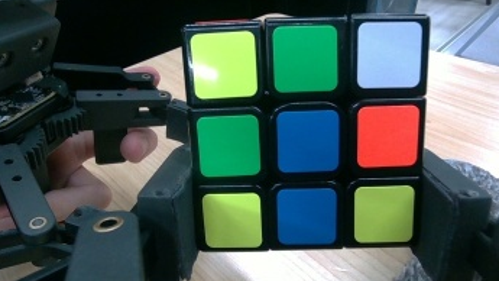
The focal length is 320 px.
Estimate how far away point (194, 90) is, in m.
0.077
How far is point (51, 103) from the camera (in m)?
0.145
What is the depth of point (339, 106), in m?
0.076
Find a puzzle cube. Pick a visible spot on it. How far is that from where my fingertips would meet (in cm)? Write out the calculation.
Where the fingertips would meet: pixel (297, 161), depth ≈ 11.2 cm
Puzzle cube: pixel (307, 135), depth ≈ 7.7 cm
Ahead = object depth - fingertip depth = 7.7 - 11.2 = -3.5 cm
Right of the fingertips ≈ 0.0 cm
Down from the fingertips ≈ -0.8 cm
Distance = √(ahead² + right² + down²) = √((-3.5)² + 0.0² + (-0.8)²) = 3.6 cm
